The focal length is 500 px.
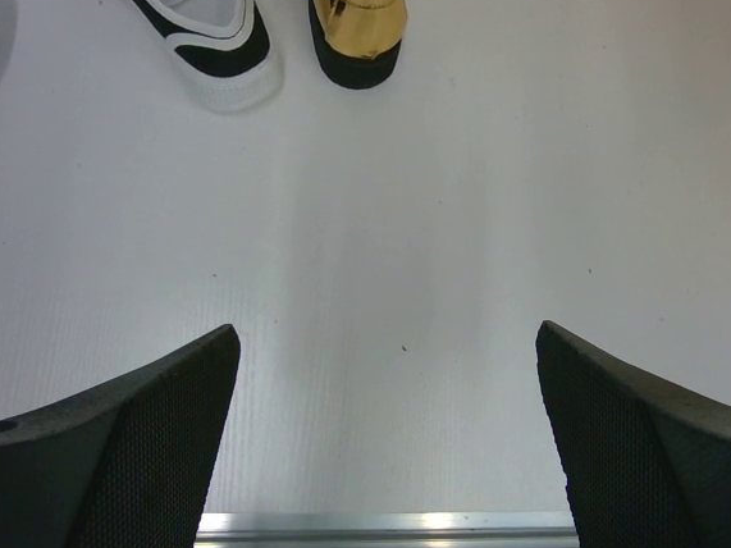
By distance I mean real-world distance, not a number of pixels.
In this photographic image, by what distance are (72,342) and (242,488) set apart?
0.549ft

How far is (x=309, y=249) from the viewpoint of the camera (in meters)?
0.412

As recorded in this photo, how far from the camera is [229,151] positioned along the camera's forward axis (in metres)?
0.413

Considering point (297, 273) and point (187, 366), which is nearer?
point (187, 366)

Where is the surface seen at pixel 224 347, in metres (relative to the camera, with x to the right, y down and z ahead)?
(-0.038, 0.020, 0.138)

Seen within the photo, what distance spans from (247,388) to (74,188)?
20.4cm

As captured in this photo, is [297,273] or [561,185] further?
[561,185]

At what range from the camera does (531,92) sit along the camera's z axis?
45.7 centimetres

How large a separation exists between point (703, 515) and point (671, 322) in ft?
1.471

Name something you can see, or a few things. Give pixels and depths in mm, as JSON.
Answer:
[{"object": "gold shoe", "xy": [353, 18], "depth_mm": 362}, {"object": "white shoe", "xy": [209, 31], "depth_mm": 339}]

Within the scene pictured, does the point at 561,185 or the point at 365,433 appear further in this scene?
the point at 561,185

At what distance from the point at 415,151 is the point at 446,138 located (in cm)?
3.1

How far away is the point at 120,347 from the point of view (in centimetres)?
38.4

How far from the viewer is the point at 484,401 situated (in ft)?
1.364

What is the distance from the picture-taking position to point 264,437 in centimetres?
39.0

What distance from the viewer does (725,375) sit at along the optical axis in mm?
449

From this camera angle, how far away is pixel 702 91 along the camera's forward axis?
483mm

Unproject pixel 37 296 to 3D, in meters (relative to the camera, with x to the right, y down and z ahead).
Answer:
(-0.243, 0.017, 0.380)
